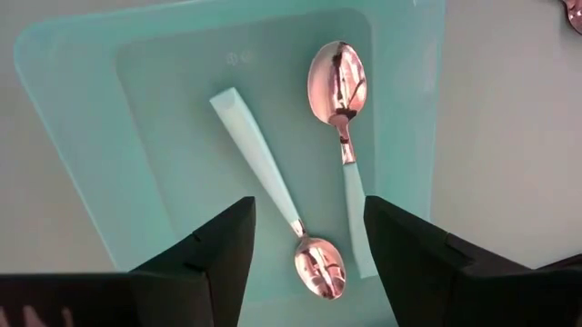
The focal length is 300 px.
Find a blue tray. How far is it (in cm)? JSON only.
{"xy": [124, 71], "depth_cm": 19.1}
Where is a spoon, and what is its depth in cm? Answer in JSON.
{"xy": [320, 268], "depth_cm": 23.9}
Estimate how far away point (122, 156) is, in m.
0.212
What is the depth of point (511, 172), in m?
0.241
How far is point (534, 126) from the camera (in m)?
0.228
